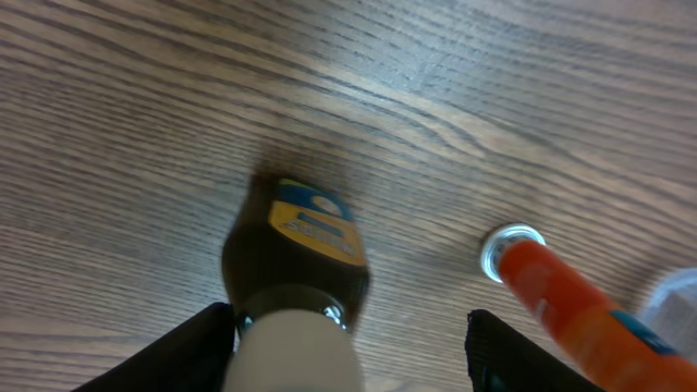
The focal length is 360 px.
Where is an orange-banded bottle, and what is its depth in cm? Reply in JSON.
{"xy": [625, 358], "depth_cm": 11.2}
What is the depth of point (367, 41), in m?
0.146
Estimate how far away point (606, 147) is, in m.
0.176
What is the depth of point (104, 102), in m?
0.143
